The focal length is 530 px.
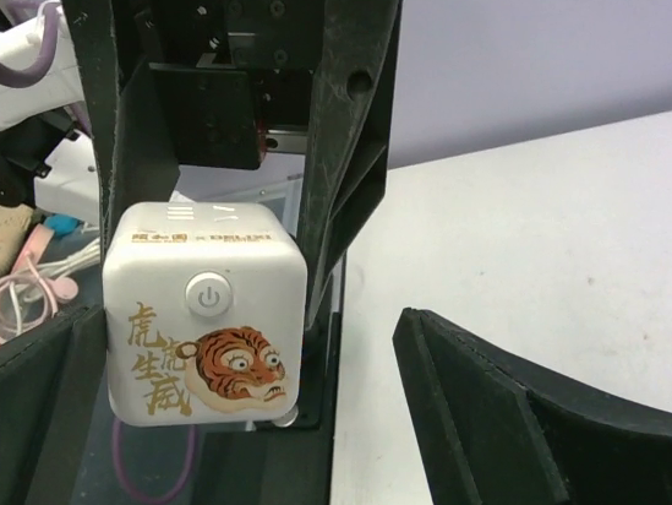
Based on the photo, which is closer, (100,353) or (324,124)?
(100,353)

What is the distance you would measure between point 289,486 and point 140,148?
1.242 ft

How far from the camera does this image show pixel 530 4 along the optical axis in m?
0.594

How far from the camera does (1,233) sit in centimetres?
120.2

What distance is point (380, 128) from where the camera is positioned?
197 mm

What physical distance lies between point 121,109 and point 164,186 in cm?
4.8

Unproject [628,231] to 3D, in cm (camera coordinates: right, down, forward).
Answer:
(28.5, -2.1, 56.5)

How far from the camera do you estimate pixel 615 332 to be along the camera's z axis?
1.633 ft

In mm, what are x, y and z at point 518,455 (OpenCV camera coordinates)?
(28, 32, 87)

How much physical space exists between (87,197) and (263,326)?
37.1cm

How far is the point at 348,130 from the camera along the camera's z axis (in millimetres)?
173

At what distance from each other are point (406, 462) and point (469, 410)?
0.393 metres

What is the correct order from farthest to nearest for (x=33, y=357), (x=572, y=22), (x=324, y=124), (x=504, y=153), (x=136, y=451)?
(x=504, y=153) > (x=572, y=22) > (x=136, y=451) > (x=324, y=124) > (x=33, y=357)

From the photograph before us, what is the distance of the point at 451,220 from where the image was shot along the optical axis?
2.116ft

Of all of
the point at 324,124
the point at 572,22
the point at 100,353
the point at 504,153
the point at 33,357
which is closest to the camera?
the point at 33,357

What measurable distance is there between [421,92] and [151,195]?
526mm

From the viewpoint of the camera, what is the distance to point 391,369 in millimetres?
534

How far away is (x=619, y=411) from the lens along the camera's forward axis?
3.30 inches

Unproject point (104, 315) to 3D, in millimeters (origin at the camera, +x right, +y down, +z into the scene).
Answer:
(-64, 18, 140)

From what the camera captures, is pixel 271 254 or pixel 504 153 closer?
pixel 271 254

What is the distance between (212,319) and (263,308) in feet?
0.049

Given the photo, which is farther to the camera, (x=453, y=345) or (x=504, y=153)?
(x=504, y=153)

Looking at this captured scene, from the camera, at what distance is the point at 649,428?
0.236 feet
